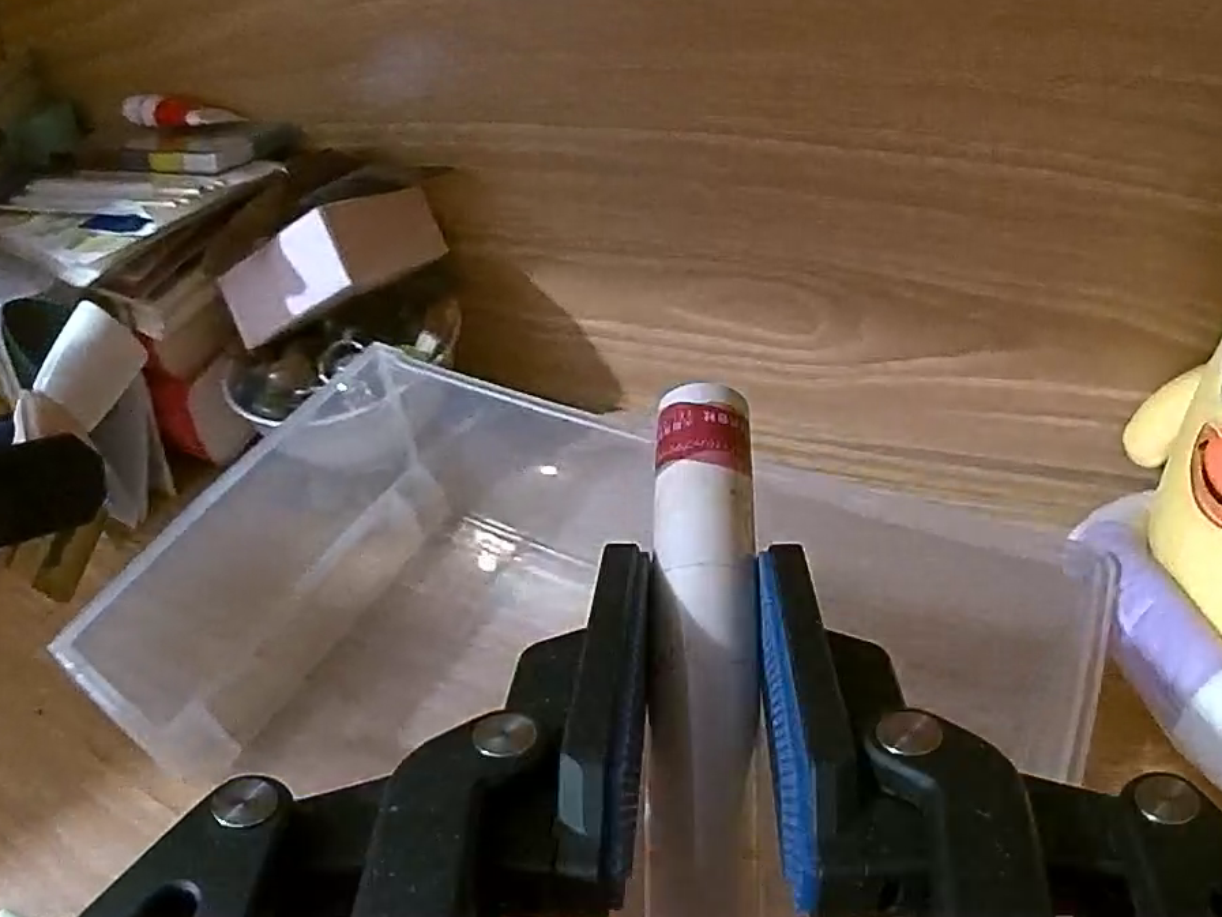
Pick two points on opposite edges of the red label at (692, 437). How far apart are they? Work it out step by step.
Physical span ~ 1.4 cm
Opposite edges: (657, 436), (749, 440)
Span in pixels = sqrt((749 - 657)**2 + (440 - 436)**2) = 92 px
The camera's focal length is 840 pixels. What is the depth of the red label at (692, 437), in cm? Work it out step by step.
Distance = focal length * physical span / span in pixels = 840 * 1.4 / 92 = 12.8 cm
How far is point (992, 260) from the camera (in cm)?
29.2
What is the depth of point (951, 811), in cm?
6.7
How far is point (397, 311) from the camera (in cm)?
34.6
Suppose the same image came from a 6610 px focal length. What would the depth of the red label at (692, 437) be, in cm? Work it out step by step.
Distance = focal length * physical span / span in pixels = 6610 * 1.4 / 92 = 100.6 cm
